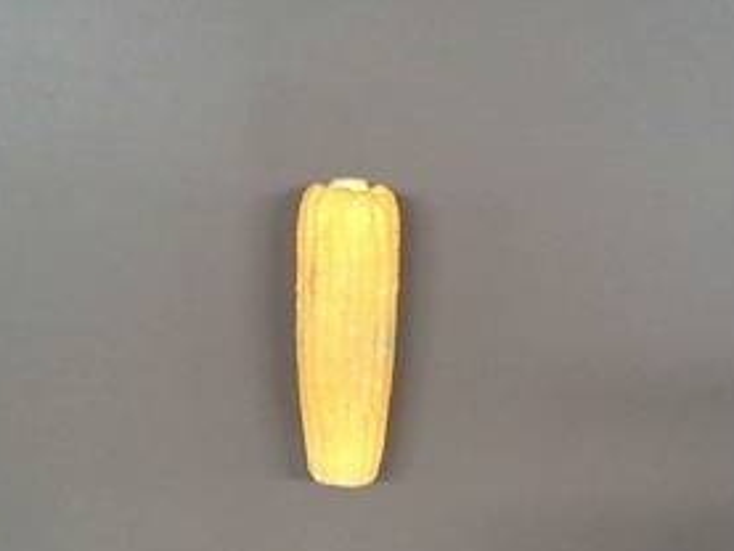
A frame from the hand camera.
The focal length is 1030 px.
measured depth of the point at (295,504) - 55.8 cm
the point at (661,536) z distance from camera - 56.1 cm
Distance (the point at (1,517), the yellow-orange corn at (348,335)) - 22.6 cm
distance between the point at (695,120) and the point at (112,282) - 31.5 cm
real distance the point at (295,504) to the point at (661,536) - 20.6 cm
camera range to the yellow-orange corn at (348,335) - 50.3 cm
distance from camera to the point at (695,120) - 53.6 cm
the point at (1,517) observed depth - 55.9 cm
